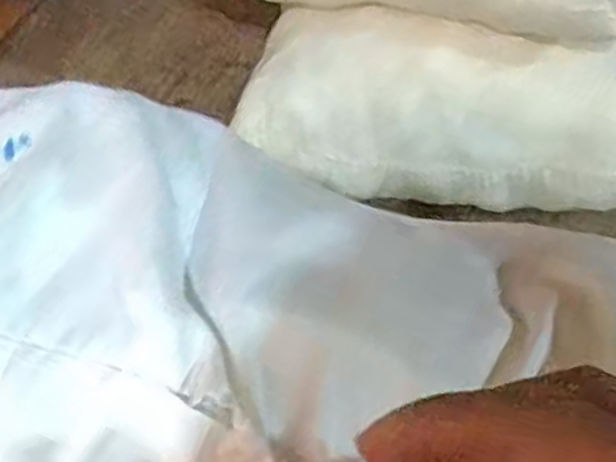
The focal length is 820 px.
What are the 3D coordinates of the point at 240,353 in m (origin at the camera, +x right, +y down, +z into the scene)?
(-0.022, 0.040, 0.270)

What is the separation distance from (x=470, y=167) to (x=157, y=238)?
64.7 cm

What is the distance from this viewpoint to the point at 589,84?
2.856 ft

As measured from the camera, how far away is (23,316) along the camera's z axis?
272 mm

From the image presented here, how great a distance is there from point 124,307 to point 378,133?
660mm

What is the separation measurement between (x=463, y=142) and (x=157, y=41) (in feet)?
1.992

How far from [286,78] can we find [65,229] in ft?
2.279

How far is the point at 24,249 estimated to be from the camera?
0.283 meters

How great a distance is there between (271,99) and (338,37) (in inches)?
4.12

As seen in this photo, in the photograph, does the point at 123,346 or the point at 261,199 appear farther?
the point at 261,199

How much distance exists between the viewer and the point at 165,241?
0.297m

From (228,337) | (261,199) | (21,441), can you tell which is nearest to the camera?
(21,441)

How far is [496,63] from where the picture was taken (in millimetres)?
881

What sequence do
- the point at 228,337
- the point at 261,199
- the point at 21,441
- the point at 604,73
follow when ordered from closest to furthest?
the point at 21,441 < the point at 228,337 < the point at 261,199 < the point at 604,73

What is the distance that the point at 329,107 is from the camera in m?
0.932

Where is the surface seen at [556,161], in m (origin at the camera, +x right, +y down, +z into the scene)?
(0.266, -0.075, 0.881)

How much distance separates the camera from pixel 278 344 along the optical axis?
0.911 feet

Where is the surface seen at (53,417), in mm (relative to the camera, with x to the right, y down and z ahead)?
(-77, 56, 249)

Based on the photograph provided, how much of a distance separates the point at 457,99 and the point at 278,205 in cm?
59.3

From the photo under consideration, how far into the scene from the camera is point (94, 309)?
0.901ft

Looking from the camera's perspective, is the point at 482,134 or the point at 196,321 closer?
the point at 196,321

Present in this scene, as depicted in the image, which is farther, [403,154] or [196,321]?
[403,154]

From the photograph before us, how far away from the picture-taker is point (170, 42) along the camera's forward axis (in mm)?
1293
